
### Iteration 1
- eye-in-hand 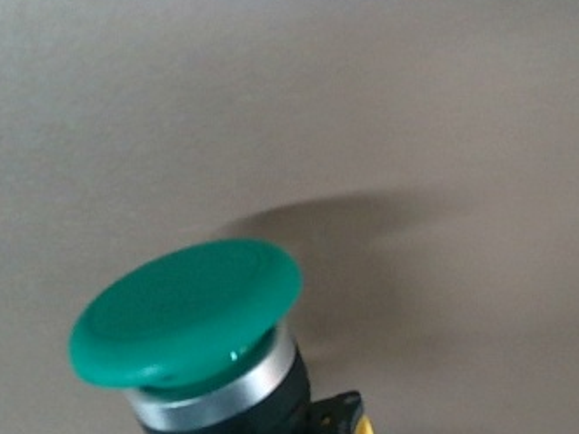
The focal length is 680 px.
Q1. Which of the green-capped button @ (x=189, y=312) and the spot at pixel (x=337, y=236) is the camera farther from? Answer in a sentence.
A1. Between the green-capped button @ (x=189, y=312) and the spot at pixel (x=337, y=236), the greater distance from the camera belongs to the spot at pixel (x=337, y=236).

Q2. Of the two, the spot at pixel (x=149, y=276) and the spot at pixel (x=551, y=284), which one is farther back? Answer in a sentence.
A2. Ranking the spot at pixel (x=149, y=276) and the spot at pixel (x=551, y=284) by depth, the farther comes out as the spot at pixel (x=551, y=284).

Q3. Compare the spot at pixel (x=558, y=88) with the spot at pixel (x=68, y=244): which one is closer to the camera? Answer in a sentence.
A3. Between the spot at pixel (x=558, y=88) and the spot at pixel (x=68, y=244), the one closer to the camera is the spot at pixel (x=558, y=88).


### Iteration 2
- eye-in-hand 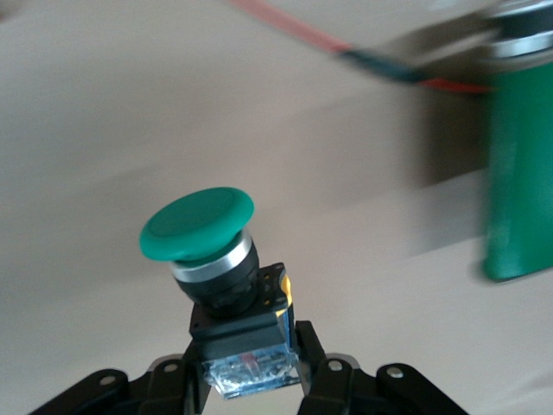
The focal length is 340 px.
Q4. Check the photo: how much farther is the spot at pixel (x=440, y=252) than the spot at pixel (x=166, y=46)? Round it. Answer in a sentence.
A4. Along the depth axis, the spot at pixel (x=440, y=252) lies beyond the spot at pixel (x=166, y=46) by 5 in.

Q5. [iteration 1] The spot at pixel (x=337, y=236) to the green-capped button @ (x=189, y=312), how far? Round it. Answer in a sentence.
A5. In the real scene, the spot at pixel (x=337, y=236) and the green-capped button @ (x=189, y=312) are separated by 2 in, point to point.

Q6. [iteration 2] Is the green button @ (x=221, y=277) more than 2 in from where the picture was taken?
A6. yes

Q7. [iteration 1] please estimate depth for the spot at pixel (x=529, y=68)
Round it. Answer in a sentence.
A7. The range from the camera to the spot at pixel (x=529, y=68) is 5 in.

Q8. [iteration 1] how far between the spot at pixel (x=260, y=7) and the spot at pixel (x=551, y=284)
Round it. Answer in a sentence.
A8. The Euclidean distance from the spot at pixel (x=260, y=7) to the spot at pixel (x=551, y=284) measures 3 in.

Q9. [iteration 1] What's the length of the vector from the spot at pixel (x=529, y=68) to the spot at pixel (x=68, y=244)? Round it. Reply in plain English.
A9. Straight-line distance, the spot at pixel (x=529, y=68) to the spot at pixel (x=68, y=244): 4 in.

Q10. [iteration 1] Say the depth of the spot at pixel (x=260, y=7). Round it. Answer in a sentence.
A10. The camera depth at the spot at pixel (x=260, y=7) is 5 in.

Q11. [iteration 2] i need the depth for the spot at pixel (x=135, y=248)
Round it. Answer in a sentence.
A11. The image puts the spot at pixel (x=135, y=248) at a depth of 10 in.

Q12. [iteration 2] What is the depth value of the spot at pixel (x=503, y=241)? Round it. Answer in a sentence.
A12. Measured from the camera, the spot at pixel (x=503, y=241) is 9 in away.

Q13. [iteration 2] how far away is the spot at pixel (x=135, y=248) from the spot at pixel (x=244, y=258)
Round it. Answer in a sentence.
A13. Going straight from the spot at pixel (x=244, y=258) to the spot at pixel (x=135, y=248) covers 7 in.

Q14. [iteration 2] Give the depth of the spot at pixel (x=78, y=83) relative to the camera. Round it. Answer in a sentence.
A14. The spot at pixel (x=78, y=83) lies at roughly 8 in from the camera.

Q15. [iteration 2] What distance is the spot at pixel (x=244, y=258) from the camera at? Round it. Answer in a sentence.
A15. The depth of the spot at pixel (x=244, y=258) is 4 in.

